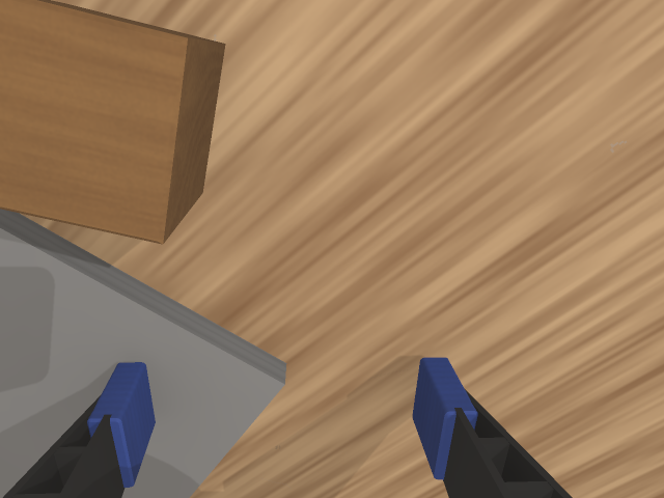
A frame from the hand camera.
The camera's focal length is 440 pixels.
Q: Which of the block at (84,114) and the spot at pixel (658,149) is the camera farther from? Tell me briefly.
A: Farther: the spot at pixel (658,149)
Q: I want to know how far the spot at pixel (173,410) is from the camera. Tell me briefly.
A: Approximately 11.5 cm.
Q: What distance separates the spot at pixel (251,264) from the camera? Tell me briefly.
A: Around 10.9 cm.
